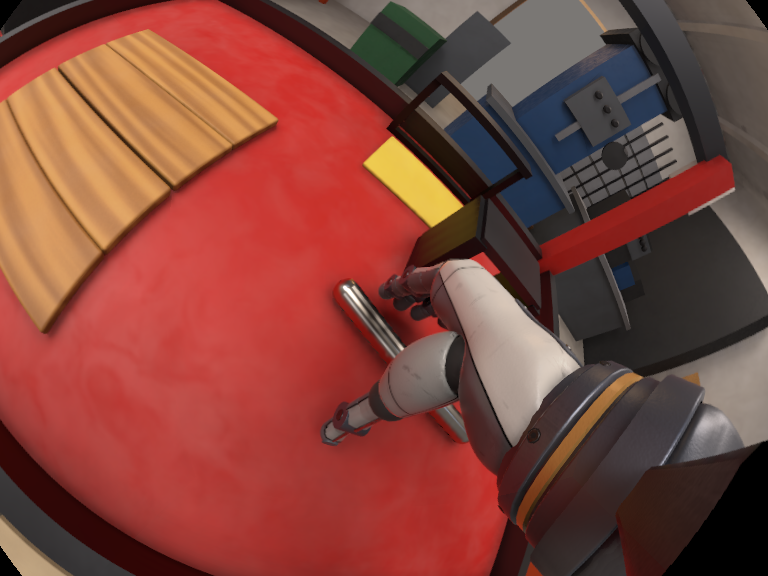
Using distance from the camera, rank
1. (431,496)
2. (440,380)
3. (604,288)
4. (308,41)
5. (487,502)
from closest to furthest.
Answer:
(440,380) → (431,496) → (487,502) → (308,41) → (604,288)

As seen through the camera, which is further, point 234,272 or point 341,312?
point 341,312

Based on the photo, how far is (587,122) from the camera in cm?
147.9

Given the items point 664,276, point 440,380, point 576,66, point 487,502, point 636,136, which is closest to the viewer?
point 440,380

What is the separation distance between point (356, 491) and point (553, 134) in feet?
8.29

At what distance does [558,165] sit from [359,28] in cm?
340.7

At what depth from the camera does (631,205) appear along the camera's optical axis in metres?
0.36

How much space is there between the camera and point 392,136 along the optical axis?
37.9cm

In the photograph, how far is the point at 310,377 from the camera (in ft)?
0.62

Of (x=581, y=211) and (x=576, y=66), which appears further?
(x=581, y=211)

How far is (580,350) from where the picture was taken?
3.22 meters

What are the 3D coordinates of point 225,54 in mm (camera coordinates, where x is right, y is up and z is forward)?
(-210, 309, 233)

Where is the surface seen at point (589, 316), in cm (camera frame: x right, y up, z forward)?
(252.2, -35.0, 276.6)

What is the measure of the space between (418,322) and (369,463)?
0.14 m

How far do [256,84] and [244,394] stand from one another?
335 millimetres

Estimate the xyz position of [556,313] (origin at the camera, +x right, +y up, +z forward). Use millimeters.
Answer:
(320, -47, 447)

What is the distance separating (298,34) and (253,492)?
0.59 metres

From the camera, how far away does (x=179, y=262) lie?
155 mm

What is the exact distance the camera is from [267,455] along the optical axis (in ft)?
0.49

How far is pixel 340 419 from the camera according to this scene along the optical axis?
139mm

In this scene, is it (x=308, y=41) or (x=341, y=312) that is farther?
(x=308, y=41)

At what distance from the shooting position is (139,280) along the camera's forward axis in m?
0.13

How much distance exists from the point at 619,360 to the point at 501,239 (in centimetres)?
410.0
